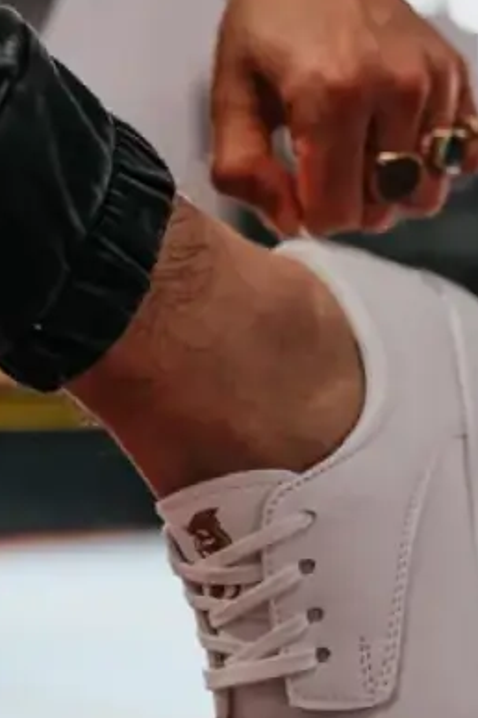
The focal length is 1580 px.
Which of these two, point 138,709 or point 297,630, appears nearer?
point 297,630

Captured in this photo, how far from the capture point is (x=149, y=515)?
570cm

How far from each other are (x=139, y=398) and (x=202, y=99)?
590 cm

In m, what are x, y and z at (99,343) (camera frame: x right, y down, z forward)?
(-0.05, -0.01, 0.52)

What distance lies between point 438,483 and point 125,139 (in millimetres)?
219

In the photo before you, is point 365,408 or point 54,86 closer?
point 54,86

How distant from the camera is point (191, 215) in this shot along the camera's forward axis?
0.56 m

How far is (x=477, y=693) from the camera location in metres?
0.62

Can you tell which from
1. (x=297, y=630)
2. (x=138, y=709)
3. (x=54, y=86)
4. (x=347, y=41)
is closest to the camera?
(x=54, y=86)

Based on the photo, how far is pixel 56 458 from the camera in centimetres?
556

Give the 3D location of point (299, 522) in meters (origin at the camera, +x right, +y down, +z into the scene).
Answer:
(0.02, 0.06, 0.60)

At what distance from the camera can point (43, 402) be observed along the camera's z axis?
547 centimetres

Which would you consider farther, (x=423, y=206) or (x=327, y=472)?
(x=423, y=206)

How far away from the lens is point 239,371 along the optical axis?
1.91ft

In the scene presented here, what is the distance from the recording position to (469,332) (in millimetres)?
732

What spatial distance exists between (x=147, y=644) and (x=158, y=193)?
2499mm

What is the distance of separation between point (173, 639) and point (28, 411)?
256cm

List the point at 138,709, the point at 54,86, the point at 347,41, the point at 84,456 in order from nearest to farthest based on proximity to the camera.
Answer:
1. the point at 54,86
2. the point at 347,41
3. the point at 138,709
4. the point at 84,456

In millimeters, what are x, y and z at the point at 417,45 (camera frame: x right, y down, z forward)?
(85, -149, 757)

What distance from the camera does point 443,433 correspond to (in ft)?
2.21

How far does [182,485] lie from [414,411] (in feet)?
0.37

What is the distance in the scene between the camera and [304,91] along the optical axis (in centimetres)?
74

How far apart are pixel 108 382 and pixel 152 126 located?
5.95m
